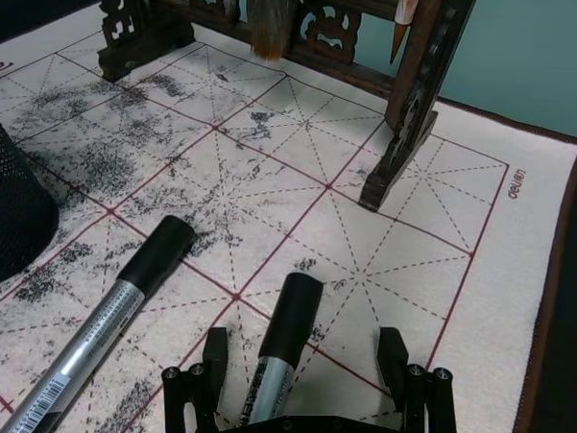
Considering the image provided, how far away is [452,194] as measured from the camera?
25.5cm

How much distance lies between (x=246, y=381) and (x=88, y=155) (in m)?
0.191

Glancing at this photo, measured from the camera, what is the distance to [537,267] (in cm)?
21.9

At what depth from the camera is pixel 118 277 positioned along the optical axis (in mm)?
189

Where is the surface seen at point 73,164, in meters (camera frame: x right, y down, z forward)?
(-0.147, -0.035, 0.255)

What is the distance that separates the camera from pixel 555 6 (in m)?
0.255

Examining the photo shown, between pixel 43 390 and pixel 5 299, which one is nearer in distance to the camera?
pixel 43 390

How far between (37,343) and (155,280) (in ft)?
0.199

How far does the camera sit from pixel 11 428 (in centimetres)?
14.4

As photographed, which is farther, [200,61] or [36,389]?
[200,61]

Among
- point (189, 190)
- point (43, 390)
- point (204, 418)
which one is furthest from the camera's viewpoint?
point (189, 190)

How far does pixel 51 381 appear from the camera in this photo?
6.10 inches

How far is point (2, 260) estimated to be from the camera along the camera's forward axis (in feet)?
0.634

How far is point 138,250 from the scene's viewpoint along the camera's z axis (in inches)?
7.85

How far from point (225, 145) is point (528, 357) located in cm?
22.4

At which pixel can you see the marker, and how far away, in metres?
(286, 321), 0.175 metres

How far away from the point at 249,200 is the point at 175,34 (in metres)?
0.208

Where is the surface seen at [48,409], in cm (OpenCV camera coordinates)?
(-9.7, 7.8, 15.1)
